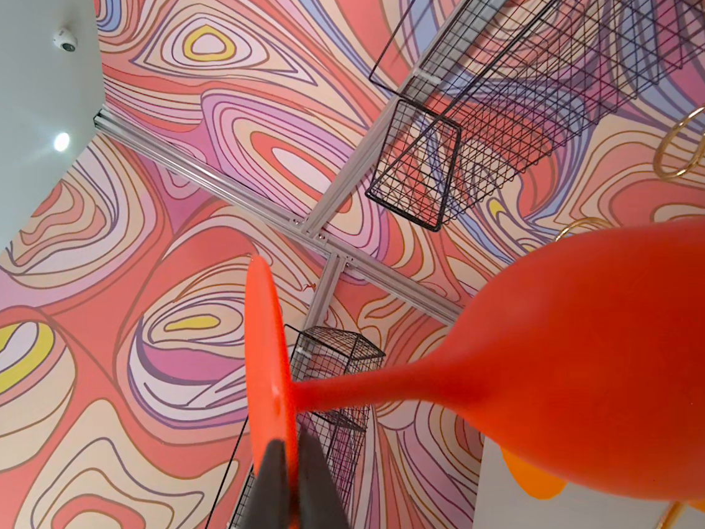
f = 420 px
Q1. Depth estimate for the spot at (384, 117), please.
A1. 563 millimeters

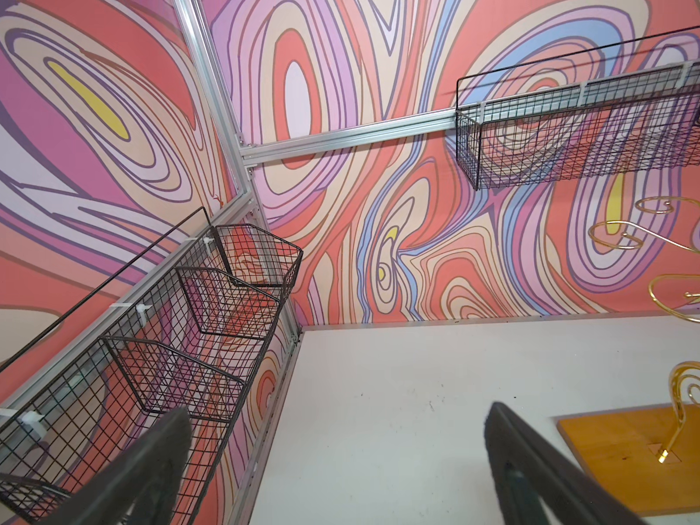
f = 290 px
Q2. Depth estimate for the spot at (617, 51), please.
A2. 515 millimeters

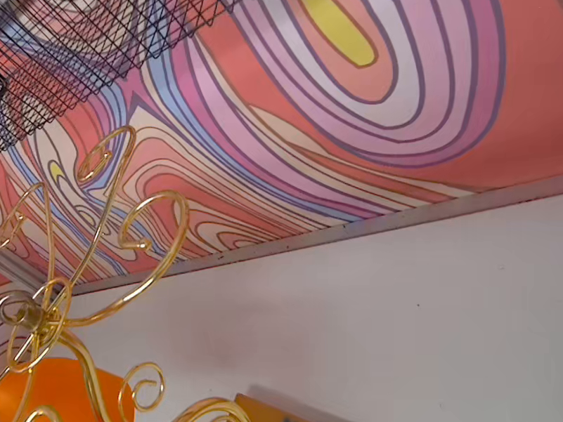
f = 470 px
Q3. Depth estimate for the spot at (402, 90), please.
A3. 504 millimeters

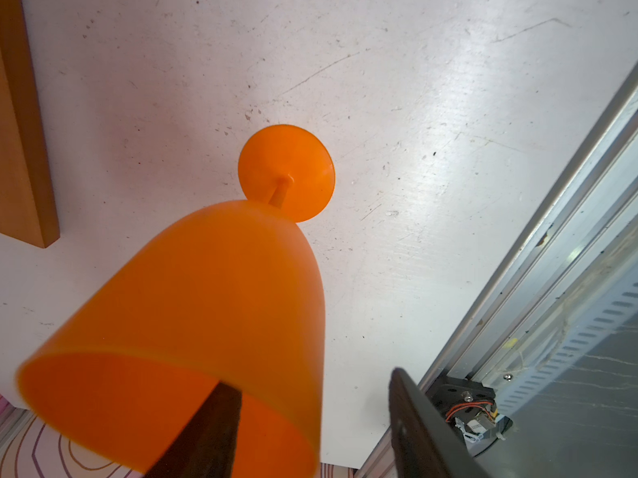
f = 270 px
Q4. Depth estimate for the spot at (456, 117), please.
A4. 178 millimeters

